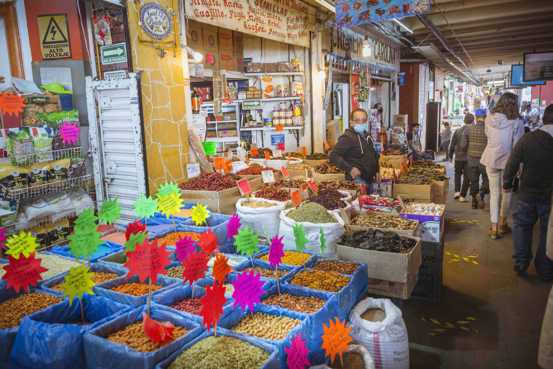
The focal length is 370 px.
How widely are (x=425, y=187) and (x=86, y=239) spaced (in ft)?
16.0

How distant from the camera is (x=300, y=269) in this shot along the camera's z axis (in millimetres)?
3010

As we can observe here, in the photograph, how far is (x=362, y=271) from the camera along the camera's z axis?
2885 millimetres

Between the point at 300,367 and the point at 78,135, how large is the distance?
146 inches

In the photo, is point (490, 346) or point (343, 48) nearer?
point (490, 346)

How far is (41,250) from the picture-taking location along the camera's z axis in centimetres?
391

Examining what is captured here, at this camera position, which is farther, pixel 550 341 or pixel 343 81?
pixel 343 81

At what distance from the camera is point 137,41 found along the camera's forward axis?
14.0 feet

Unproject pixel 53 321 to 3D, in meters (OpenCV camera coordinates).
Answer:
(-1.36, 0.84, 2.26)

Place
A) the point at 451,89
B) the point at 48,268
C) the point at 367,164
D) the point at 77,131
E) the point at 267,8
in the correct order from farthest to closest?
the point at 451,89 > the point at 267,8 > the point at 367,164 > the point at 77,131 > the point at 48,268

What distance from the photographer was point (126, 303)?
2.43m

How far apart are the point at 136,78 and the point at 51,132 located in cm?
105

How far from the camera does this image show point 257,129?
8.04 metres

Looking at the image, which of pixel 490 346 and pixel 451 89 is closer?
pixel 490 346

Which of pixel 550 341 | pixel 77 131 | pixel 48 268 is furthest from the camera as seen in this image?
pixel 77 131

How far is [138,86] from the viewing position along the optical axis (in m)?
4.07

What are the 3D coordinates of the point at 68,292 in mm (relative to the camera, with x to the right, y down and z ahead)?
(-1169, 605, 2078)

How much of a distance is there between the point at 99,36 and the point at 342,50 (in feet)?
21.1

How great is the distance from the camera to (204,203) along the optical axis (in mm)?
4418

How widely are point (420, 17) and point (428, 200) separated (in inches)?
173

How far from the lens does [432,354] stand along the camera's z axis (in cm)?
301

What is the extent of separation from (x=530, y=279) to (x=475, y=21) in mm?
8400

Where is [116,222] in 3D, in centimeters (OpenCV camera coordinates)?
(-204, 49, 471)
